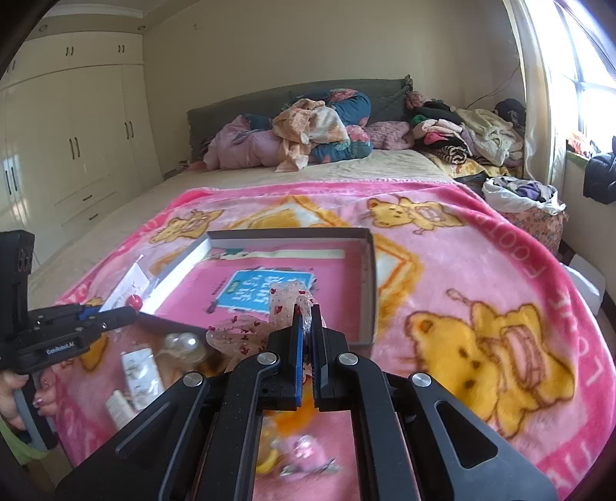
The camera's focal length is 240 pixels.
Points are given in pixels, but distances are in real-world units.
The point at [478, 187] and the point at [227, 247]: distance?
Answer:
In the real scene, the point at [478, 187] and the point at [227, 247] are separated by 148 centimeters, point to point.
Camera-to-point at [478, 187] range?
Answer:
From where the picture was taken, the point at [478, 187] is about 115 centimeters away.
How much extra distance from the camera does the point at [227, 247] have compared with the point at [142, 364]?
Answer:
From the camera, the point at [227, 247] is more distant than the point at [142, 364] by 25 centimeters.
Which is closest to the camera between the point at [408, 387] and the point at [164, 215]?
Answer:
Between the point at [408, 387] and the point at [164, 215], the one closer to the camera is the point at [408, 387].
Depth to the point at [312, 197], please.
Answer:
The point at [312, 197] sits 62 centimeters from the camera.
